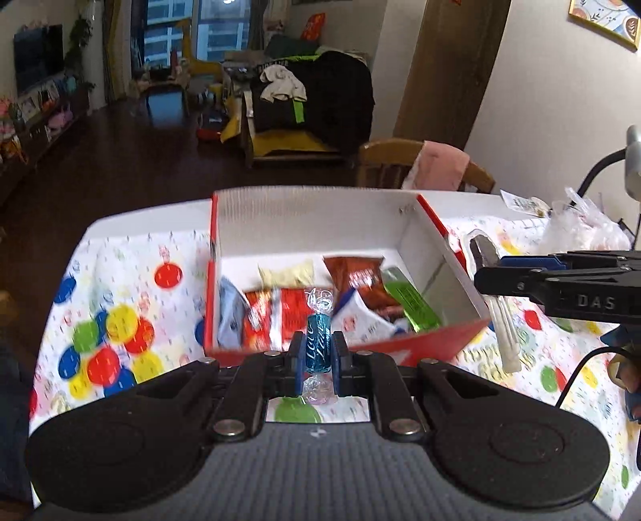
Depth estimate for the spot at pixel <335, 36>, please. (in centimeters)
Depth: 203.8 cm.

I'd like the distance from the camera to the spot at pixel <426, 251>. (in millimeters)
391 mm or so.

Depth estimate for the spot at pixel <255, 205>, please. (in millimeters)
364 mm, roughly.

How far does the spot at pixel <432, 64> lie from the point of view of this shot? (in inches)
It's roughly 69.3 in from the lens.

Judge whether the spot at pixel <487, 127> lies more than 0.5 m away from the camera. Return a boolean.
True

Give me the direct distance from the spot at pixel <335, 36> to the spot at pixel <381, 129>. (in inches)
Approximately 39.3 in.

